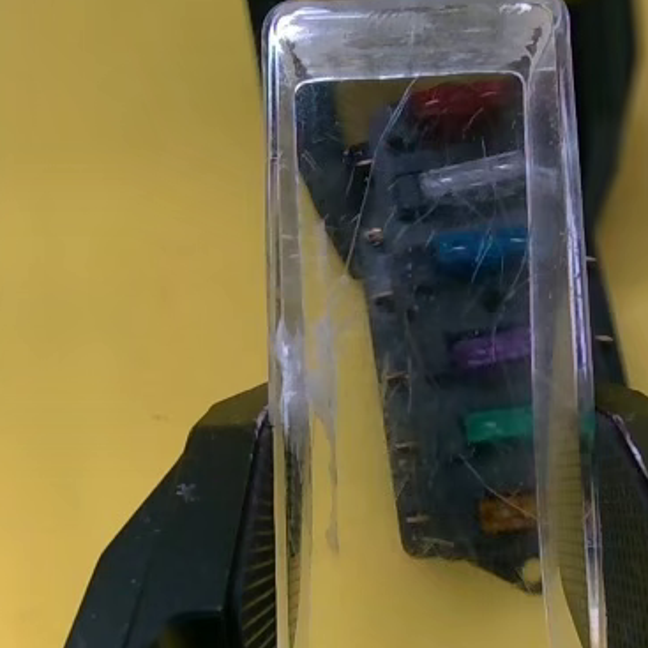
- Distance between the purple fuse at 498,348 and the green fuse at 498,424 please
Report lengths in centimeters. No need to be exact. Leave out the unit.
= 1
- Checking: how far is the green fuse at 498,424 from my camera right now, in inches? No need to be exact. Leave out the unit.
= 4
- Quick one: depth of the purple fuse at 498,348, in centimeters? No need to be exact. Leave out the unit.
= 10
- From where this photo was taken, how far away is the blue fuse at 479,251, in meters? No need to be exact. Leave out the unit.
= 0.10
